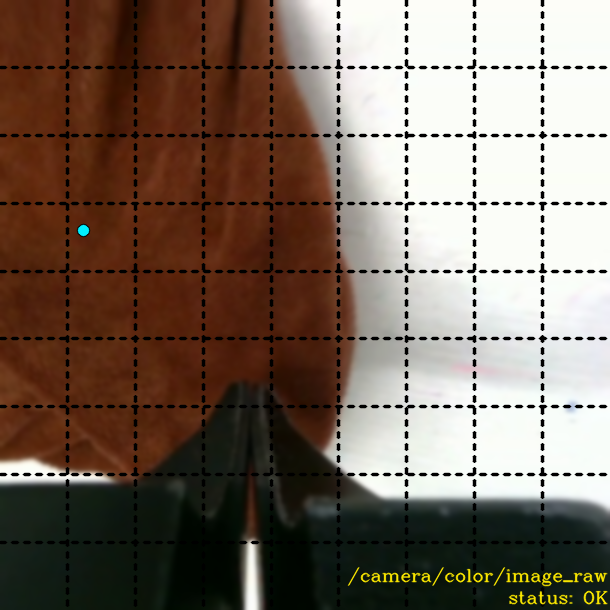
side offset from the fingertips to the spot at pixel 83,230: 5 cm to the left
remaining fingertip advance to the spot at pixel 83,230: 4 cm
